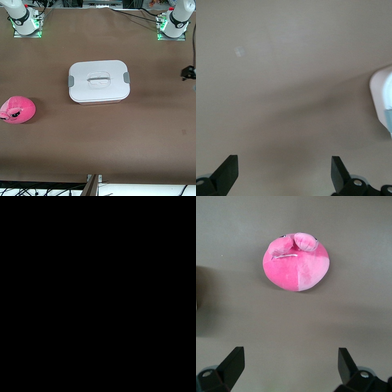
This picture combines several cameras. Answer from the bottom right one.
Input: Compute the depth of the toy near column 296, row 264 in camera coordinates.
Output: 383 millimeters
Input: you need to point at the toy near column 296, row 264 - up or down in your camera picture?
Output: up
